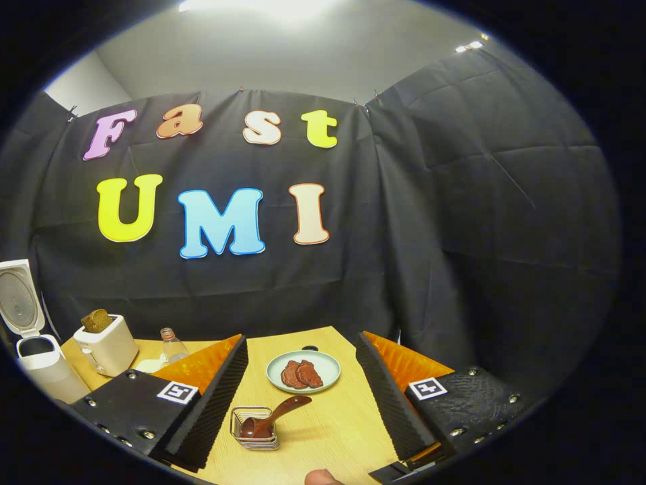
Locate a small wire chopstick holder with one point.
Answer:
(254, 434)

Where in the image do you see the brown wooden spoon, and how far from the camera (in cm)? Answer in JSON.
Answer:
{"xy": [297, 403], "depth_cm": 21.6}

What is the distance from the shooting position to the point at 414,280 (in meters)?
0.83

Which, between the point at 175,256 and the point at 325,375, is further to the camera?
the point at 175,256

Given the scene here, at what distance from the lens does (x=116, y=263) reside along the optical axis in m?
0.59

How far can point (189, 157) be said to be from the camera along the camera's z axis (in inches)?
29.55

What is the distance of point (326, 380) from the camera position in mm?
450

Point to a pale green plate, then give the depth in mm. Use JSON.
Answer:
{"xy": [328, 364], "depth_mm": 523}

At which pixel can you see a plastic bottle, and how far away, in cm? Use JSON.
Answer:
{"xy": [173, 345], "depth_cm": 33.8}

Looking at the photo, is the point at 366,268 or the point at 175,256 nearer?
the point at 175,256

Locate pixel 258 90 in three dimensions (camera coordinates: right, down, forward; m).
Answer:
(-0.325, -0.974, 0.892)

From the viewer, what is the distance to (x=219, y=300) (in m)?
0.78

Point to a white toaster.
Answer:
[104,343]

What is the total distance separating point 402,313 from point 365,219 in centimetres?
49.8

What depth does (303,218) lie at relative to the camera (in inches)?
36.12

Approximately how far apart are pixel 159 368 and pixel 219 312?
1.313 ft

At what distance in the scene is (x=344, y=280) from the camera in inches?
37.78

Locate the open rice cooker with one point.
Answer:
(36,337)

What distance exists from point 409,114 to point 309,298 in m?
1.14

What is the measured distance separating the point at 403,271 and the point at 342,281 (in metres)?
0.27

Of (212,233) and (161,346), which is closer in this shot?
(161,346)

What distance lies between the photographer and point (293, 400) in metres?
0.22

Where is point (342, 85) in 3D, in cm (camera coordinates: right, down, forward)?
(21.8, -149.4, 135.9)
